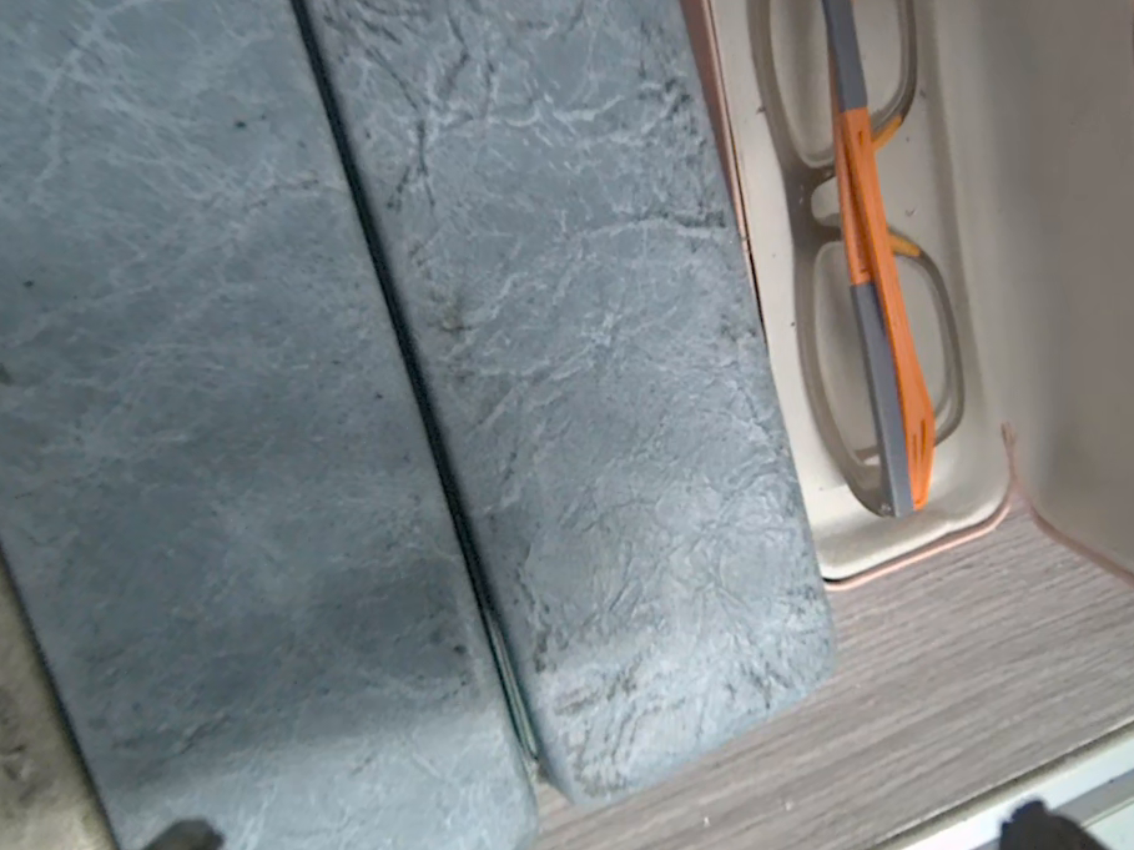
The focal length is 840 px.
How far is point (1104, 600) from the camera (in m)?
0.25
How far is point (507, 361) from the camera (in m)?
0.15
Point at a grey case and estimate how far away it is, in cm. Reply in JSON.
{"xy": [494, 10], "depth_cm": 14.4}
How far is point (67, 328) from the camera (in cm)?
12.4
